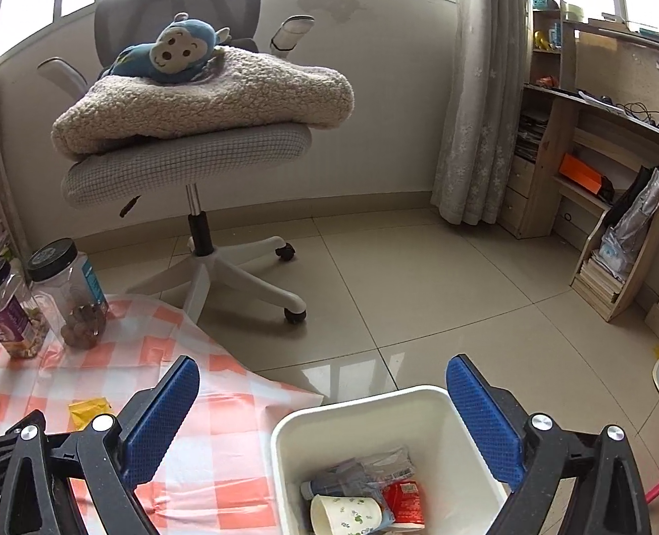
[request] Depth estimate for point x=205, y=413, please. A rough figure will do.
[reply] 12 inches
[request] Depth estimate for point x=160, y=184, please. A rough figure will do.
[reply] 16 inches
[request] Depth estimate for point x=468, y=308, please. A rough figure will do.
[reply] 34 inches
[request] Depth estimate for point x=344, y=210, please. A rough figure will do.
[reply] 54 inches
[request] Depth estimate for point x=523, y=280, please. A rough figure will do.
[reply] 38 inches
[request] Depth estimate for point x=498, y=95, please. A rough figure will do.
[reply] 36 inches
